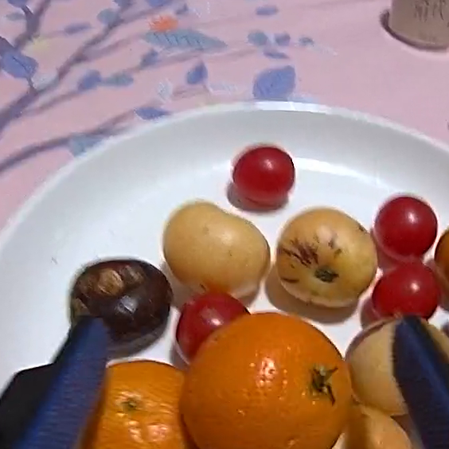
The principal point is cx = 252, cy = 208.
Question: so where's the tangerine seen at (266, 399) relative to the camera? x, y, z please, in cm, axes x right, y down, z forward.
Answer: 0.4, 4.7, 10.9

